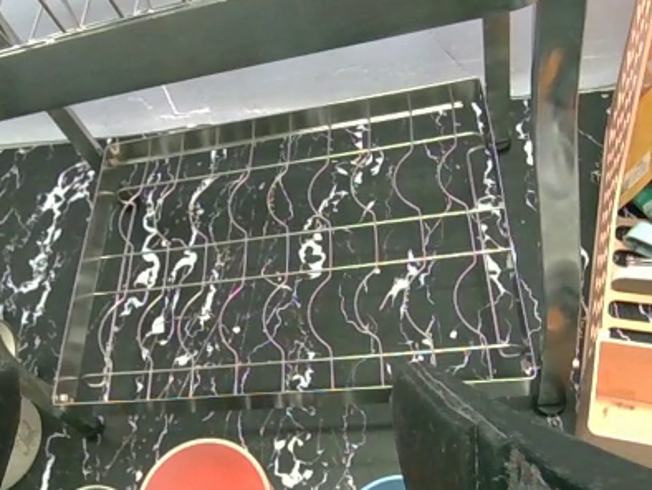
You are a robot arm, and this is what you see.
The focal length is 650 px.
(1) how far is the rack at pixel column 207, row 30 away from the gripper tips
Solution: 142 millimeters away.
